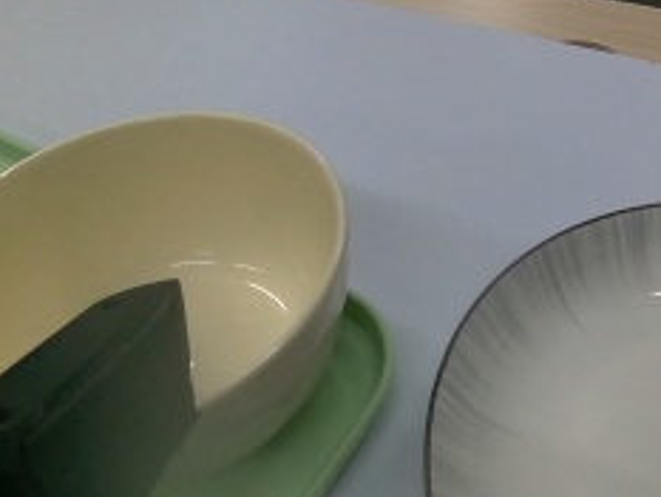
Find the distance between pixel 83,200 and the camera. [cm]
22.1cm
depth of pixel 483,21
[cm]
41.0cm
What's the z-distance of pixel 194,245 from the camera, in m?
0.237m
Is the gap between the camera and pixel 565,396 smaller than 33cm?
yes
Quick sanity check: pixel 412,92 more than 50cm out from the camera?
no
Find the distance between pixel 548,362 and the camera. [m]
0.188m
